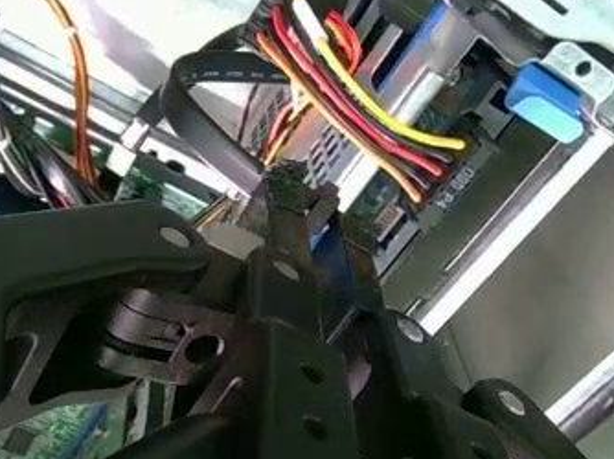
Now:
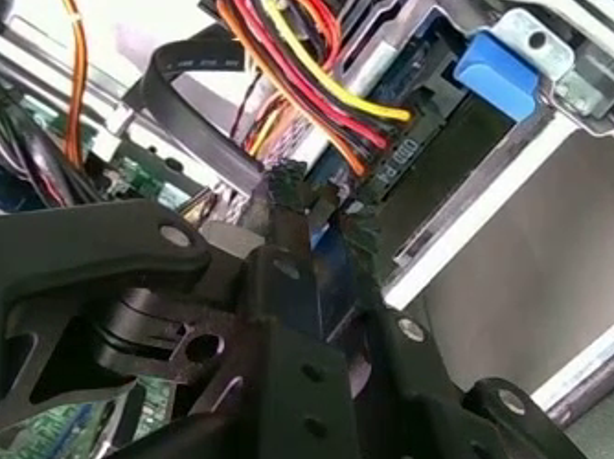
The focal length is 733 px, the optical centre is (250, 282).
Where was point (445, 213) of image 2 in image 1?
[489, 228]
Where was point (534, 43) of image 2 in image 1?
[580, 71]
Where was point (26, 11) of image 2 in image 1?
[16, 26]
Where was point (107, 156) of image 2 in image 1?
[123, 171]
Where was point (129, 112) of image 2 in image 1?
[145, 128]
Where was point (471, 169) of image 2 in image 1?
[514, 187]
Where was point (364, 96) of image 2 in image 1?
[413, 124]
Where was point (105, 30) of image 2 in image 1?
[97, 38]
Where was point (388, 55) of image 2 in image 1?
[435, 84]
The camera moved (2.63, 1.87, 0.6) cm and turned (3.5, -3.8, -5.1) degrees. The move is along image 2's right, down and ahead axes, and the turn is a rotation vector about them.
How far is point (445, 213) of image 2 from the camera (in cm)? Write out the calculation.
In image 1: (489, 228)
Lens distortion: small
Corrected for the turn = (489, 228) rotated by (-3.5, 3.8, 5.1) degrees = (545, 296)
Disparity in x = 545 - 445 = 100 px
Pixels from centre = 545 - 250 = 295 px
Depth = (focal length * move right - pixels from centre * move ahead) / disparity = (733 * 2.63 - 295 * 0.6) / 100 = (1927.79 - 177) / 100 = 1750.79 / 100 = 17.5 cm
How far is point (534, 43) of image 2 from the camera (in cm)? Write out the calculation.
In image 1: (580, 71)
Lens distortion: small
Corrected for the turn = (580, 71) rotated by (-3.5, 3.8, 5.1) degrees = (651, 145)
Disparity in x = 651 - 534 = 117 px
Pixels from centre = 651 - 250 = 401 px
Depth = (focal length * move right - pixels from centre * move ahead) / disparity = (733 * 2.63 - 401 * 0.6) / 117 = (1927.79 - 240.6) / 117 = 1687.19 / 117 = 14.4 cm
